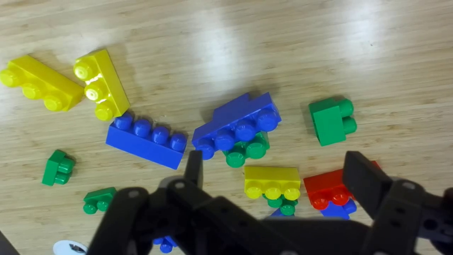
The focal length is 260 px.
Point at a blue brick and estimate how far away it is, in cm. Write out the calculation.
Position in the image: (132, 137)
Edges: (109, 125), (183, 154)
Size in the image = √((183 - 109)² + (154 - 125)²) = 79 px
Physical size ≈ 12.7 cm
Depth = focal length × physical size / size in the image = 260 × 12.7 / 79 = 41.8 cm
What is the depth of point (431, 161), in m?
0.458
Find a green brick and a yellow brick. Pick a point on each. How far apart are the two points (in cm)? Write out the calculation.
Green brick: pixel (334, 123), depth ≈ 39.3 cm
Yellow brick: pixel (95, 71), depth ≈ 36.3 cm
Offset across the image ≈ 35.4 cm
Depth offset = 39.3 - 36.3 = 3.0 cm
Total distance = √(offset across the image² + depth offset²) = √(35.4² + 3.0²) = 35.5 cm
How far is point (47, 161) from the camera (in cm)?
49.6
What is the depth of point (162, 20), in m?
0.363
